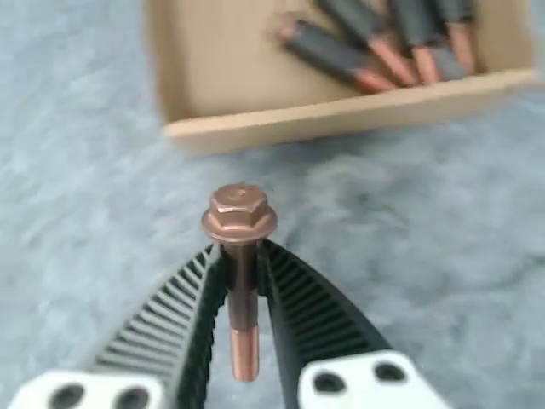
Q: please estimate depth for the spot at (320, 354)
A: 8.3 centimeters
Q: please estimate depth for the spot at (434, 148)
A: 19.9 centimeters
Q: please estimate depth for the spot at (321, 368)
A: 7.5 centimeters
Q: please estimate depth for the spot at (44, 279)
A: 20.4 centimeters
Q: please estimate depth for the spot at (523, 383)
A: 17.7 centimeters
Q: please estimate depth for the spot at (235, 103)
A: 21.7 centimeters
